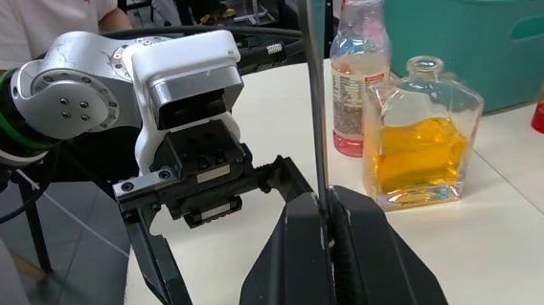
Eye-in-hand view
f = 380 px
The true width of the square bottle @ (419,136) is 9.8 centimeters.
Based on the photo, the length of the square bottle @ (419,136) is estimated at 14.3 centimeters.
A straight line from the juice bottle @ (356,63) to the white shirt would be 83.0 centimeters long.
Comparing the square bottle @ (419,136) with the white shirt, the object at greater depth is the white shirt.
